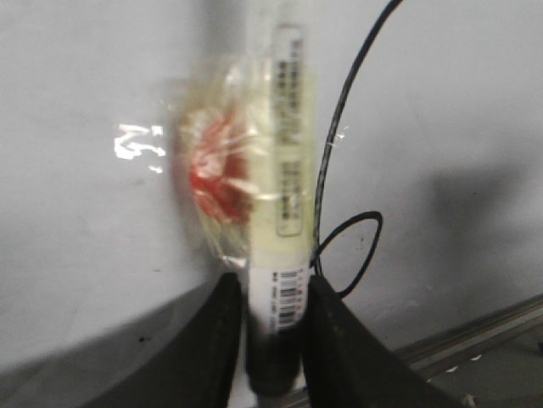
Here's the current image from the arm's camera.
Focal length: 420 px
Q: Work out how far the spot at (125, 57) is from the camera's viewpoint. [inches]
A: 3.7 inches.
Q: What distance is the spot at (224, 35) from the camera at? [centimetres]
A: 10.5 centimetres.
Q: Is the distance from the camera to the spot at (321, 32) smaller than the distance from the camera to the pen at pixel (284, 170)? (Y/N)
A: N.
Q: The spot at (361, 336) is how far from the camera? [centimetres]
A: 8.3 centimetres.
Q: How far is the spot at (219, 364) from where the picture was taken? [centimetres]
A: 9.0 centimetres.
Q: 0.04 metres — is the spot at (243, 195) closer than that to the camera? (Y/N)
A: N.
